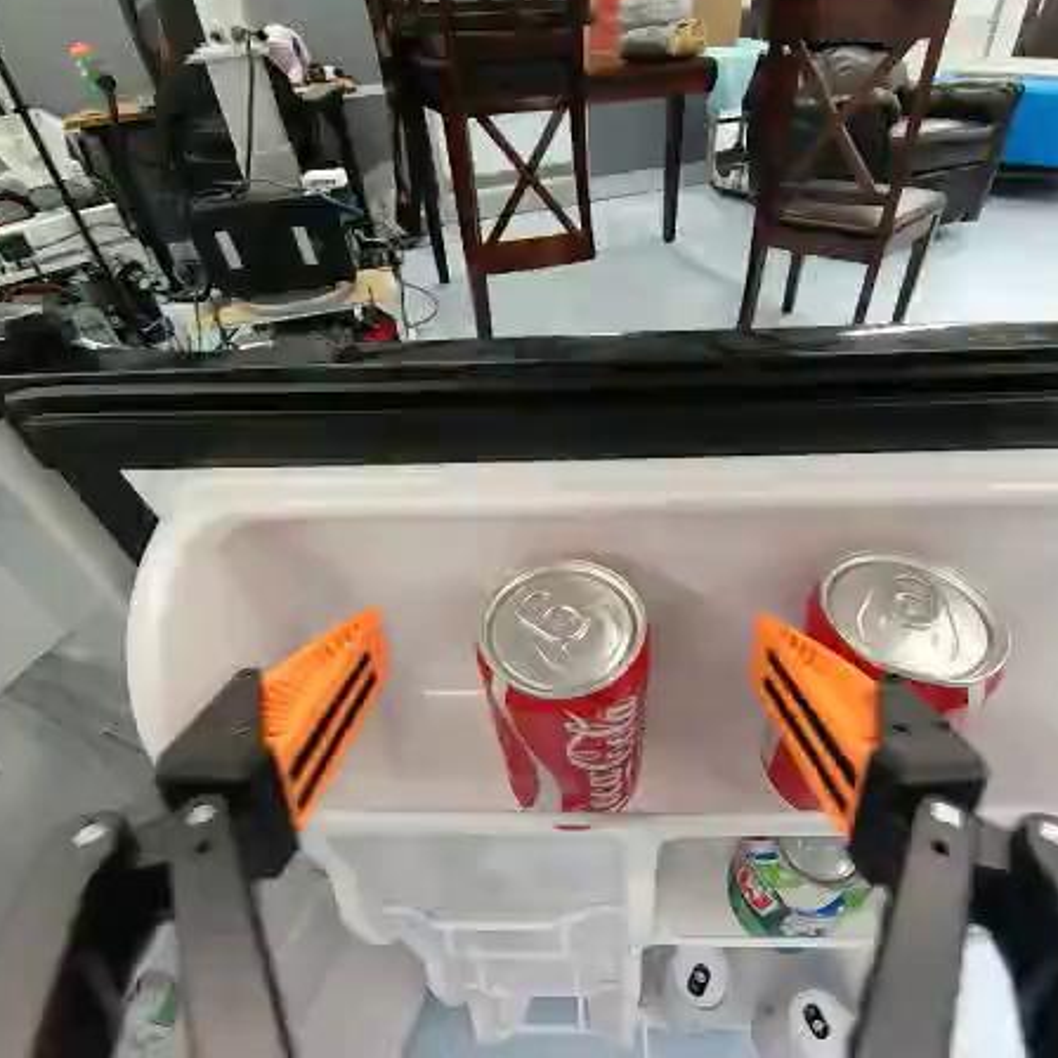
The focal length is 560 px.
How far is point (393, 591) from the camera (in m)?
0.224
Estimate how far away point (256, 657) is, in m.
0.199
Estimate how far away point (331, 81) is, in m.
2.270
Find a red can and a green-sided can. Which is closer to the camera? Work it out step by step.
Red can: at (565, 627), depth ≈ 18.3 cm
Green-sided can: at (797, 886), depth ≈ 29.0 cm
Depths: 18.3 < 29.0
Closer: red can
